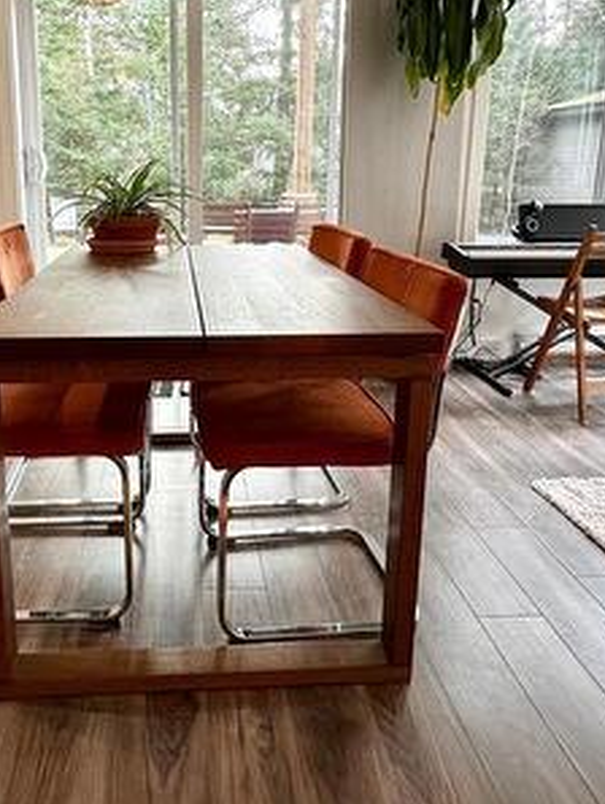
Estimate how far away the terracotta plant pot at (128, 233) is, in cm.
205.7
